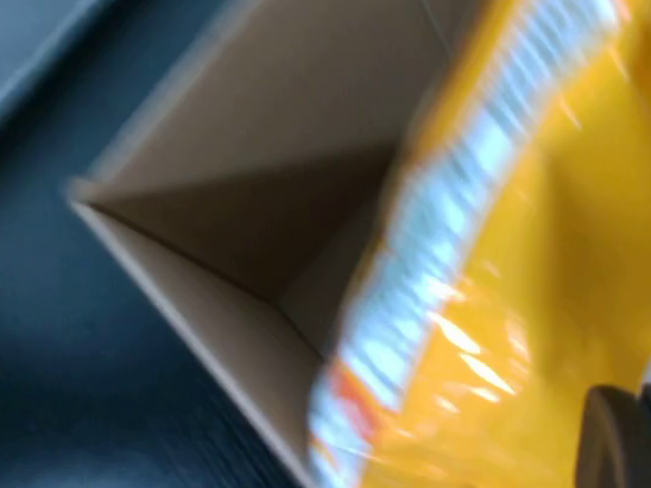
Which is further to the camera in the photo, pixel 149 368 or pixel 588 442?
pixel 149 368

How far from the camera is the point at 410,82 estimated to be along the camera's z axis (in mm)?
396

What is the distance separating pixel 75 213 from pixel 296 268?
0.572 feet

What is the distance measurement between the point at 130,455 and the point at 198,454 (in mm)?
44

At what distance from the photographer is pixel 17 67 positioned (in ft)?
1.888

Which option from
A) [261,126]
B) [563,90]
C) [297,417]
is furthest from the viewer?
[261,126]

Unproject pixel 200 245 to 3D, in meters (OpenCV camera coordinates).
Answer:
(-0.061, 0.001, 0.355)

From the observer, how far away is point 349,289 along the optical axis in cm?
40.3

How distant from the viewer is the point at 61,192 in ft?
1.668

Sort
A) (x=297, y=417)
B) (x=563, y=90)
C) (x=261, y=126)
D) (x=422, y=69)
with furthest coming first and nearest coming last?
(x=422, y=69)
(x=261, y=126)
(x=297, y=417)
(x=563, y=90)

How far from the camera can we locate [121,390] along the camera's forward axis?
1.422ft

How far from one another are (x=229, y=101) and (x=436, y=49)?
13.3 centimetres

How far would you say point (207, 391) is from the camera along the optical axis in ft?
1.347

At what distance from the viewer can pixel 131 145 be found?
1.012 ft

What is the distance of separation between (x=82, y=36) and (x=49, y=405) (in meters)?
0.281

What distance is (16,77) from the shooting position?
57.2 centimetres

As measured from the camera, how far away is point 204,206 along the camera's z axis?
0.345 m

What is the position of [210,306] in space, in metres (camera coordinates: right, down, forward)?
(-0.047, 0.026, 0.295)

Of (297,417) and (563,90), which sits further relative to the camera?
(297,417)

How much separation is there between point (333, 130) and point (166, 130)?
98mm

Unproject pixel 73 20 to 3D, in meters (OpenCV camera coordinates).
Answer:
(-0.196, -0.174, 0.571)

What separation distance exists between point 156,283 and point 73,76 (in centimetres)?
34.1

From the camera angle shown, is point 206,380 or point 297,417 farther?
point 206,380
